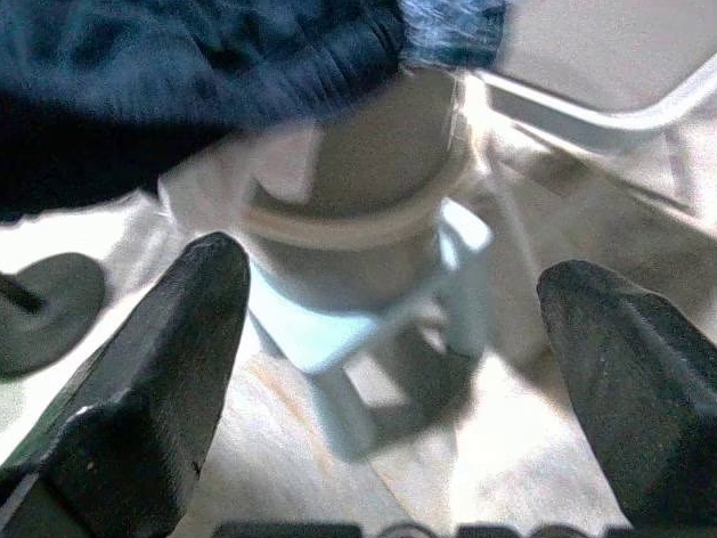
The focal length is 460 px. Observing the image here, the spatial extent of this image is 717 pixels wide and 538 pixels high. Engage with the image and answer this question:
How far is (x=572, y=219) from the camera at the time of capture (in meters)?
0.92

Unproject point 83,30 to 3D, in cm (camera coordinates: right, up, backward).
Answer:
(-11.7, 10.2, -19.5)

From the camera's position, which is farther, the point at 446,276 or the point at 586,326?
the point at 446,276

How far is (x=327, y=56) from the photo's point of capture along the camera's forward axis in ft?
0.74

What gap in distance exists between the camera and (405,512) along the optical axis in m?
0.69

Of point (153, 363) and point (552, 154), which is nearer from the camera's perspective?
point (153, 363)

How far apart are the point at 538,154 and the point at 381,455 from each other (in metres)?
0.73

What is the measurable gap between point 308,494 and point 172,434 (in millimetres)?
739

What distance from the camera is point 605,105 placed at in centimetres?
50.7

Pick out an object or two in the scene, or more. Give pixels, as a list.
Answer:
- pale basket (371, 179)

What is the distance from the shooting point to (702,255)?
2.776ft

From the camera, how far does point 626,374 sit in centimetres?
7.0

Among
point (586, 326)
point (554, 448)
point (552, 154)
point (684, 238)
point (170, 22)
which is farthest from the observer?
point (552, 154)

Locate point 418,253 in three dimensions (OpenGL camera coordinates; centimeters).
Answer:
(6.3, 1.6, -47.8)

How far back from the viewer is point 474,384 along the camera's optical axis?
30.66 inches

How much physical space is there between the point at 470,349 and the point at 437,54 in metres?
0.61

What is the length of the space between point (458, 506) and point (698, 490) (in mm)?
704

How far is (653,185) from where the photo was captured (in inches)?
36.90
